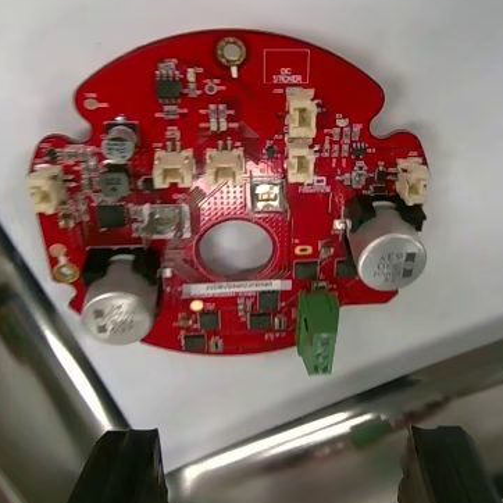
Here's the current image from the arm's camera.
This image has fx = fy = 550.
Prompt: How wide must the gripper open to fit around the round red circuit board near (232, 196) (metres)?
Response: 0.090 m

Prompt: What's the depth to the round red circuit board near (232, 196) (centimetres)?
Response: 12.8 cm

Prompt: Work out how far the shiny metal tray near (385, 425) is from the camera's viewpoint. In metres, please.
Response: 0.160 m

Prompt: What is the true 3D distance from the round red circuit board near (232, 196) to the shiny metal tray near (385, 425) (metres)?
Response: 0.086 m

